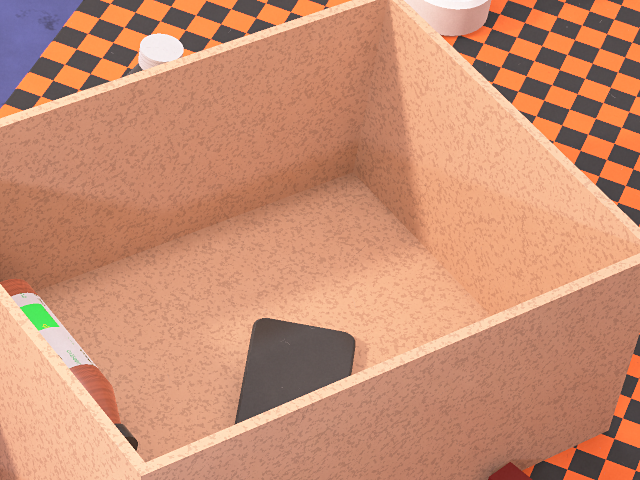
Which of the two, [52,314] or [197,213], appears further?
[197,213]

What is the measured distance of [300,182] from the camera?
193.7cm

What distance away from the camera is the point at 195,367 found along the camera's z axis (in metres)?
1.801

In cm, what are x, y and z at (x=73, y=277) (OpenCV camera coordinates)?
(-17.2, 2.6, 184.7)

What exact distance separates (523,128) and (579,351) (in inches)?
6.29

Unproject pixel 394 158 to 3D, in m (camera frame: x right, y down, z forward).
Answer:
(0.054, -0.059, 1.916)

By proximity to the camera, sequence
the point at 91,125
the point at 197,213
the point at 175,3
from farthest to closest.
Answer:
the point at 175,3, the point at 197,213, the point at 91,125

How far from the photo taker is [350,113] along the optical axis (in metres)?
1.919

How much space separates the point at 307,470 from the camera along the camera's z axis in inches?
63.35

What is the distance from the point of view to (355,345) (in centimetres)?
182.9

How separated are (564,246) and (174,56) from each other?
0.970 feet

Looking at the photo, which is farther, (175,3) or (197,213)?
(175,3)

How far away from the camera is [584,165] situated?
201.9 centimetres

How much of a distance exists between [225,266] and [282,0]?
0.318m

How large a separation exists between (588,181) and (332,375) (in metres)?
0.221

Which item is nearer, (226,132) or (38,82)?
(226,132)

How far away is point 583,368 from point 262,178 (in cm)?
30.1

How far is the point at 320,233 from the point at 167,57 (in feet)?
0.624

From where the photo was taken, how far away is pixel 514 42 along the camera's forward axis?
83.32 inches

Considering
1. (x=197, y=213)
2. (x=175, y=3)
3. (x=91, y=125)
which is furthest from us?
(x=175, y=3)

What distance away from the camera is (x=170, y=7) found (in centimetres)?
208.7

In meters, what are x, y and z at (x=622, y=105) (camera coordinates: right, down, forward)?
(0.237, -0.105, 2.078)

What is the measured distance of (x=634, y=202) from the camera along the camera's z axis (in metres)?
1.996
